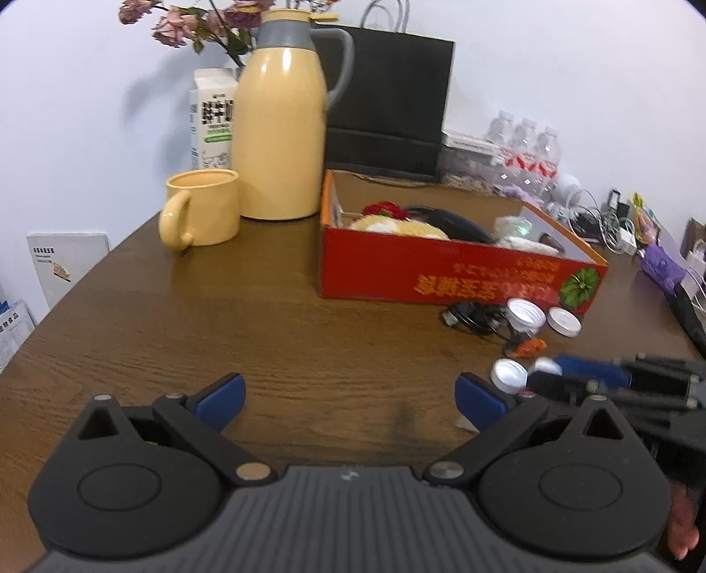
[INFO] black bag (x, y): (388,105)
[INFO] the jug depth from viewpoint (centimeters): 39
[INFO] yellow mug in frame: Yes
